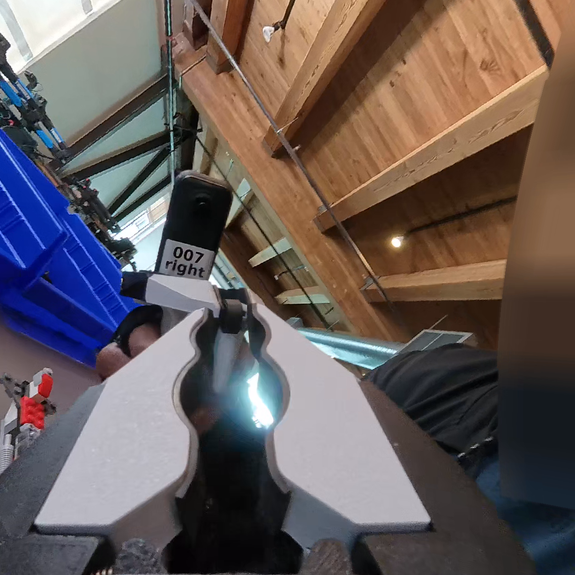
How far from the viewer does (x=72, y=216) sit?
0.628 meters

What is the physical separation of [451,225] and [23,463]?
4.248 m

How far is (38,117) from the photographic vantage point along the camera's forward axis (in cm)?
198.3

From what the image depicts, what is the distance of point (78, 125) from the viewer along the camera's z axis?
5.040 metres

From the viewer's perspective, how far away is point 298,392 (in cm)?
9.0

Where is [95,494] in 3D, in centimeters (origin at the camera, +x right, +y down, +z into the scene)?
(-3.5, 3.8, 5.9)

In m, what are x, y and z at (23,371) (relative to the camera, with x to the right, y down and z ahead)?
(-0.237, 0.076, 0.299)

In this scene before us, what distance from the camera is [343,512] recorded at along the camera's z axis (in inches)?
2.42

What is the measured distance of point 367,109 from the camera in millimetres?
3993

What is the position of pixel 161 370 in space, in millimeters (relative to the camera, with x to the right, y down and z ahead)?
(-33, 22, 93)

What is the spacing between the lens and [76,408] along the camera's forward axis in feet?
0.254

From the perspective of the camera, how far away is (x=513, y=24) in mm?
2685

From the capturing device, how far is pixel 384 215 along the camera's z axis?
4699 mm
